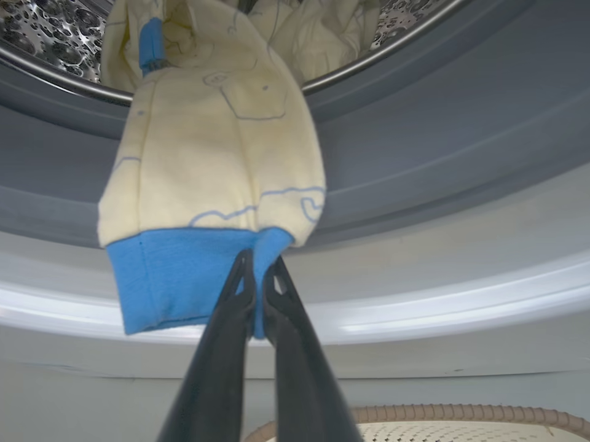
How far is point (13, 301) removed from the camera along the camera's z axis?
141 mm

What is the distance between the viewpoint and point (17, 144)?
9.1 centimetres

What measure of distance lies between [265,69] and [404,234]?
0.08 metres

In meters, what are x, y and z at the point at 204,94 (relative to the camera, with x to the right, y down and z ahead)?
(-0.033, -0.047, 0.107)

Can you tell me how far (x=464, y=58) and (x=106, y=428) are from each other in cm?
49.5

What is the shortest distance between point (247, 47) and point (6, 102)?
9.7 centimetres

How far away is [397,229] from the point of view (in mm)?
117

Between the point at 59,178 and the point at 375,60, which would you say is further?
the point at 375,60

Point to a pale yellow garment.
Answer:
(216, 160)

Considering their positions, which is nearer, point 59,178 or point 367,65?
point 59,178

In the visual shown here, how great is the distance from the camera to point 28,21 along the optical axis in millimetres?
119

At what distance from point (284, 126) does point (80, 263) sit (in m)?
0.12

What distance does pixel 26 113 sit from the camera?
104mm

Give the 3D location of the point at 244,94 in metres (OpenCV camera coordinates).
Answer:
(-0.018, -0.046, 0.107)

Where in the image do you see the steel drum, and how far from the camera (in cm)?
(19, 31), 11.7 cm

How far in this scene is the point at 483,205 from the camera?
109 millimetres

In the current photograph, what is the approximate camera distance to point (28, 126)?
98 mm

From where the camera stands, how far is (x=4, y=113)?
0.10 metres

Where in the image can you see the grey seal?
(450, 123)

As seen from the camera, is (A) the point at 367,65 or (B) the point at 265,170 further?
(A) the point at 367,65
